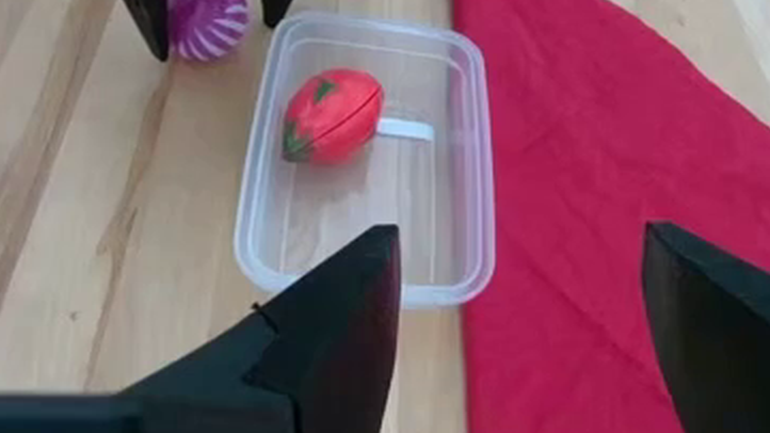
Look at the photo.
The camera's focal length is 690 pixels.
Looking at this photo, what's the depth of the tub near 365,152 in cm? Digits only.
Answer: 41.1
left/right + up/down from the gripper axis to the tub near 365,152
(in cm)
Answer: 6.3 left, then 9.9 down
